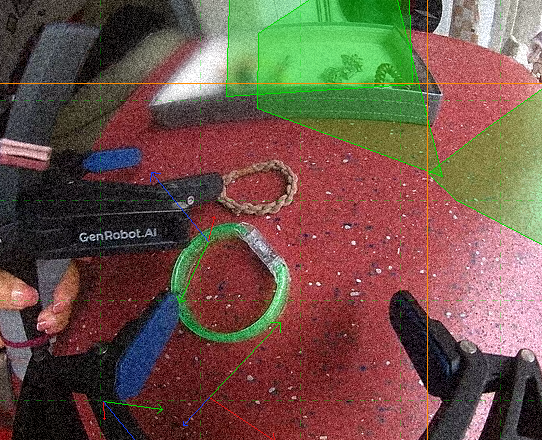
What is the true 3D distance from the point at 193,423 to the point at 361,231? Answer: Close to 163 mm.
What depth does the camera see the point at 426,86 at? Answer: 187 mm from the camera.
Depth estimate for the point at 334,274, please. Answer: Approximately 145 mm.
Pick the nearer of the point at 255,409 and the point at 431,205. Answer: That would be the point at 255,409.
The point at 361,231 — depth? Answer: 154 mm or so.
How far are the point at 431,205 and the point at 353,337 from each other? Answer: ~105 mm
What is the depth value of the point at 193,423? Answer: I'd say 112 mm.
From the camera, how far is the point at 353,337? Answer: The depth is 124 mm.
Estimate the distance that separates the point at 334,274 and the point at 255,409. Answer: 93 mm
